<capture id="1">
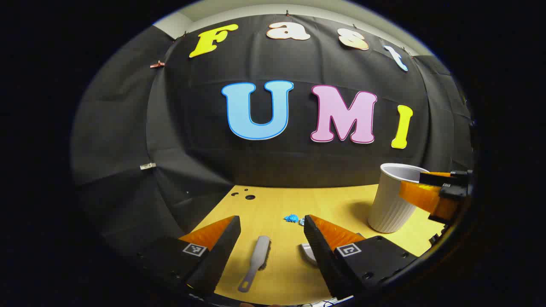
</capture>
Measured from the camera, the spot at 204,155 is 69.1 cm away.
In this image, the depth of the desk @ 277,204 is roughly 59.4 cm.
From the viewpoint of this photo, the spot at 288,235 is 39.3 cm away.
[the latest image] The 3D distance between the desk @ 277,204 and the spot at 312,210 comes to 16.7 cm.
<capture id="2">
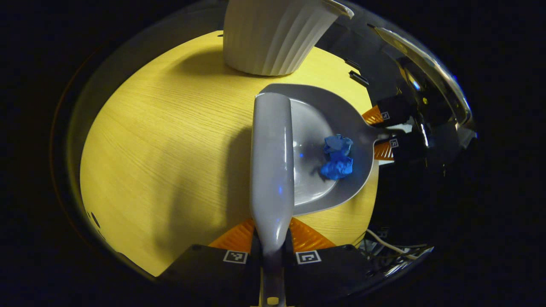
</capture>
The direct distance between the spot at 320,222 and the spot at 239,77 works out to 30.7 cm.
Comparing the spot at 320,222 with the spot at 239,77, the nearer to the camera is the spot at 320,222.
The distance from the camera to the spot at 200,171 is 14.9 cm.
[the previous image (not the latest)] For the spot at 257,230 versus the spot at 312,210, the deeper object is the spot at 312,210.
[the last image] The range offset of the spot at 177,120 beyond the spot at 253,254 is 9.1 cm.
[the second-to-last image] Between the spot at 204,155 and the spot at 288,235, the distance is 61.3 cm.
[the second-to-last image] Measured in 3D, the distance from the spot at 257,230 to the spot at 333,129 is 59.0 cm.
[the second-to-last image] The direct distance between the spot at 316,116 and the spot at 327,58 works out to 34.9 cm.
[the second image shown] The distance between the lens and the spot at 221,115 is 17.6 cm.
